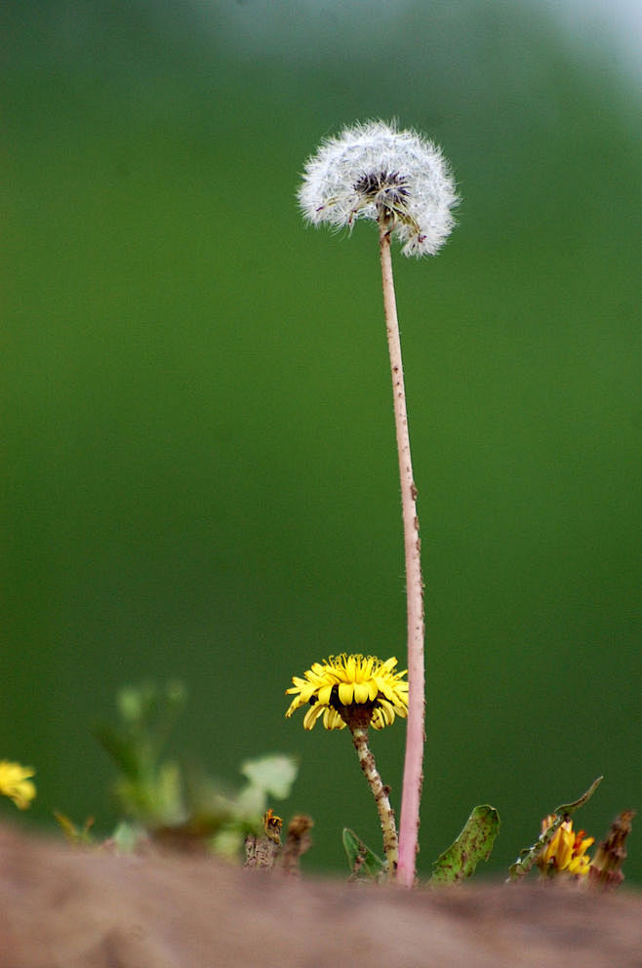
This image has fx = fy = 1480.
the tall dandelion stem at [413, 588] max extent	6.3 in.
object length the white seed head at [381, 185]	1.7 in.
